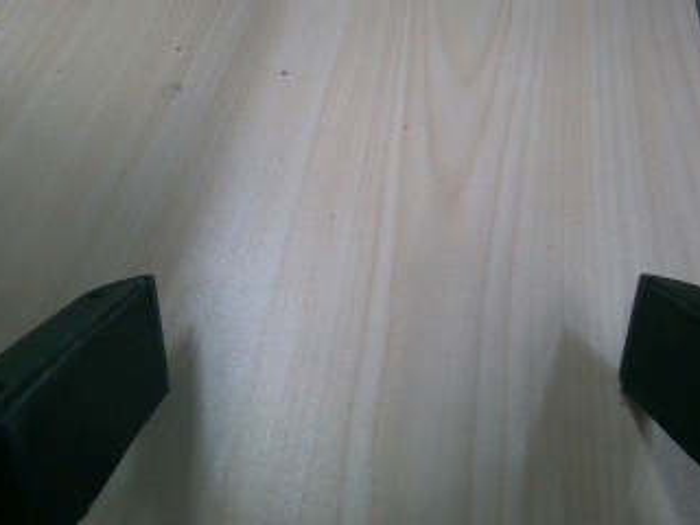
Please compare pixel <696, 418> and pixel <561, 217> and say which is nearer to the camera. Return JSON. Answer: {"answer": "pixel <696, 418>"}
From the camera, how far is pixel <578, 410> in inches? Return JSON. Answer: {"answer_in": 3.8}
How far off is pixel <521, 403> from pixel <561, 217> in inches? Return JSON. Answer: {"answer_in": 1.9}
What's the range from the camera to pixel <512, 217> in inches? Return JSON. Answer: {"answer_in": 4.6}
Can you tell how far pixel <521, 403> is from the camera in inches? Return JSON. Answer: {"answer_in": 3.8}
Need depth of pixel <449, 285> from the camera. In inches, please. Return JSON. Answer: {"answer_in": 4.2}
